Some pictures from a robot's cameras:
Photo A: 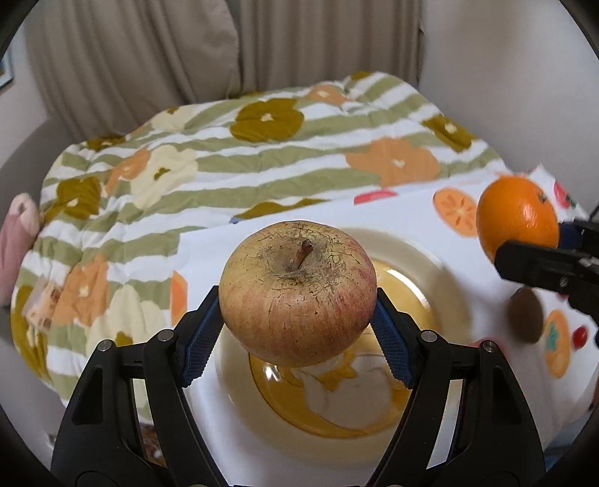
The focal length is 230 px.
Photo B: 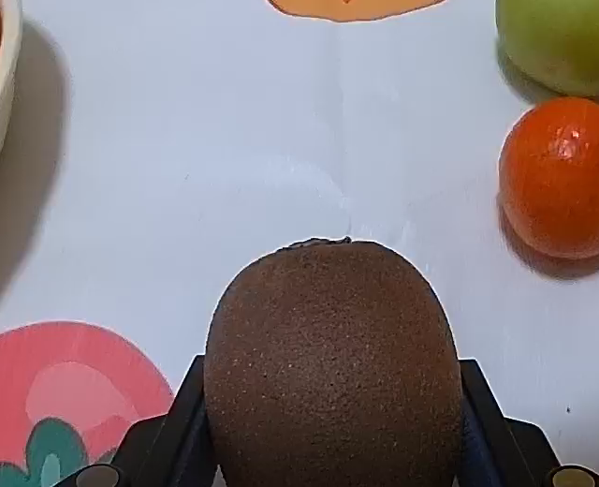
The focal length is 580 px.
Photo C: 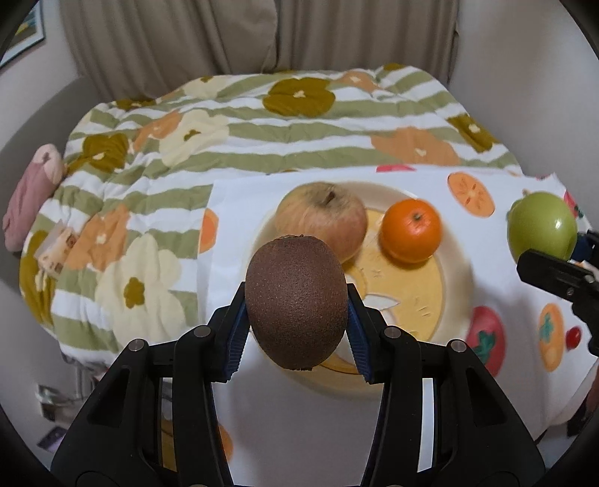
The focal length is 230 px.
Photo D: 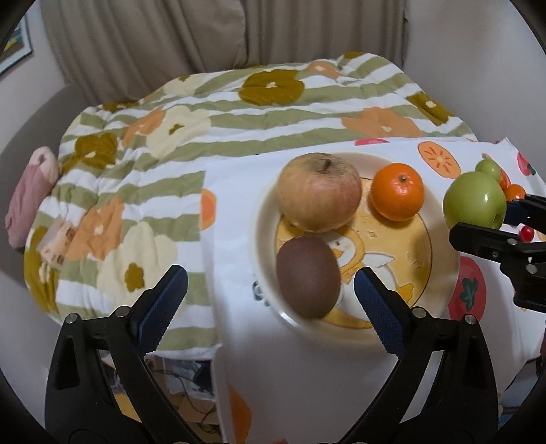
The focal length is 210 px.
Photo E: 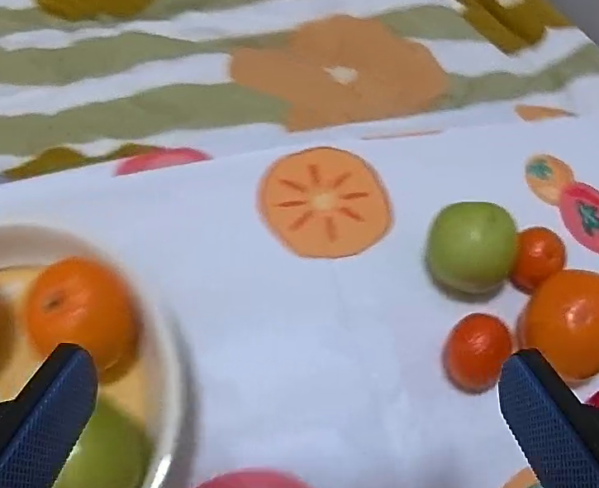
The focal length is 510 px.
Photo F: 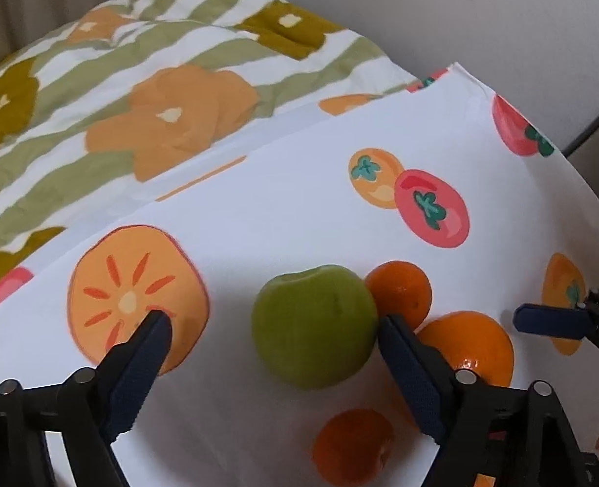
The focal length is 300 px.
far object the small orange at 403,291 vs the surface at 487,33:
the surface at 487,33
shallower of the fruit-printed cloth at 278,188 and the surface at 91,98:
the fruit-printed cloth at 278,188
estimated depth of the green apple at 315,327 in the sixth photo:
103 millimetres
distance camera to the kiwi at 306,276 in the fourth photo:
141 millimetres
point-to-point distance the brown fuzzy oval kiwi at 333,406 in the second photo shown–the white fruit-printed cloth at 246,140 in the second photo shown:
99 millimetres
